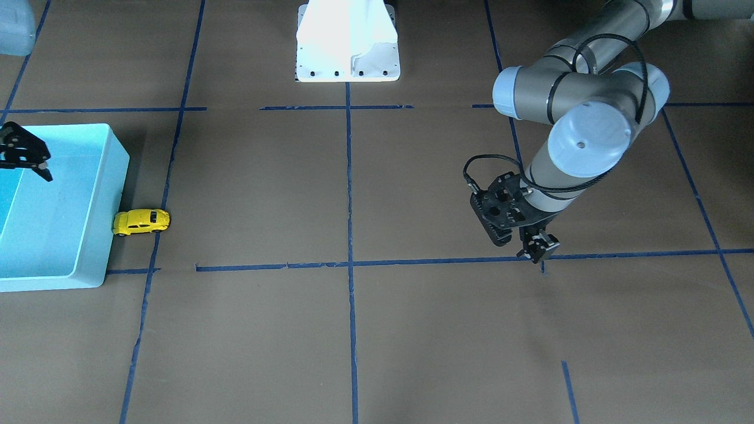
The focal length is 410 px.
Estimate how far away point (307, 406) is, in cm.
72.6
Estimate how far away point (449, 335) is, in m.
0.785
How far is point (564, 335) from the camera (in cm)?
78.9
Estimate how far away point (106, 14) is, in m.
1.078
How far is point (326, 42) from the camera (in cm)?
104.7
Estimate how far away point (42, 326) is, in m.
0.758
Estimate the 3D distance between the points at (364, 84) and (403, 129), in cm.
16.6
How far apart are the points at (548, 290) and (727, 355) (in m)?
0.354
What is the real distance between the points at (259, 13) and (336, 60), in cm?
28.2
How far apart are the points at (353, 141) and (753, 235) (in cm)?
91.4
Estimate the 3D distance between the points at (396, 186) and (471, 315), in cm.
31.9
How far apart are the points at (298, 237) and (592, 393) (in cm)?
63.8
